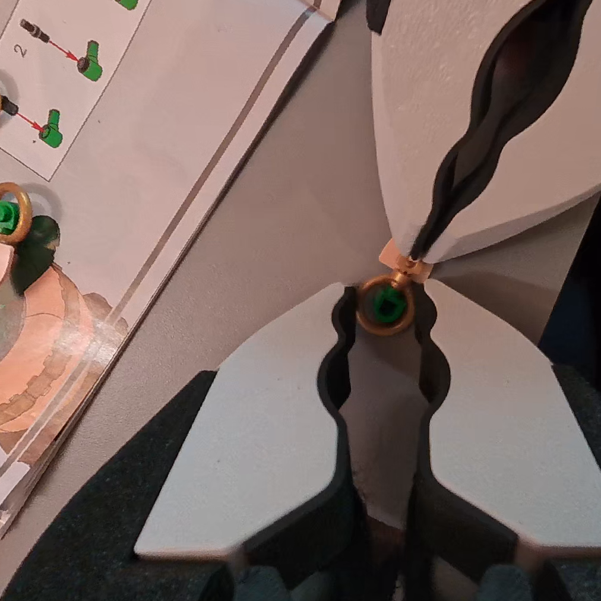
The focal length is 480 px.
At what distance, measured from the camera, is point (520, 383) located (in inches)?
3.26

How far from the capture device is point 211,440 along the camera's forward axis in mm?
82

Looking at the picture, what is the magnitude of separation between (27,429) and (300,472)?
0.422 ft

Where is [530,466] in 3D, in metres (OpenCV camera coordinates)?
(0.036, 0.026, 0.067)

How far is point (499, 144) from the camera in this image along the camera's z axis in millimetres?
99

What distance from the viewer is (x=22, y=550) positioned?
174mm

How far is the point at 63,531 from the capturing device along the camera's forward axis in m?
0.07

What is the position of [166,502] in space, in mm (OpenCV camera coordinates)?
(-18, 30, 73)

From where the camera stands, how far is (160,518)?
0.232ft

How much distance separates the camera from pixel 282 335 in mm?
106

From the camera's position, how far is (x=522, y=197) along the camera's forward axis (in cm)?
10.3

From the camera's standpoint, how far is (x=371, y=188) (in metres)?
0.15

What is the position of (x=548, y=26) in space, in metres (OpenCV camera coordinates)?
(0.074, -0.080, 0.132)
